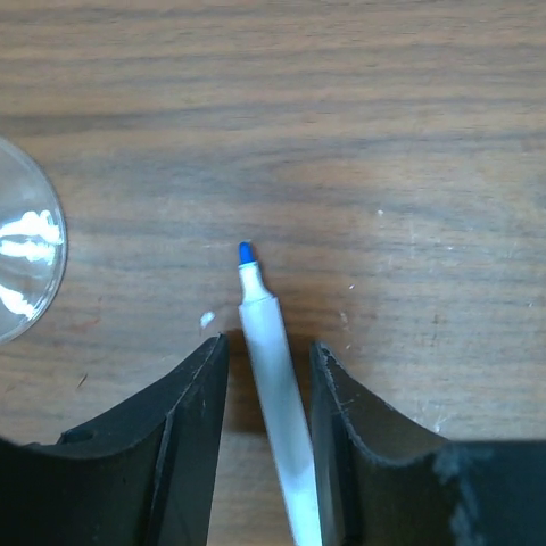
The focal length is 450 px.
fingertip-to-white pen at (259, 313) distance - 13 mm
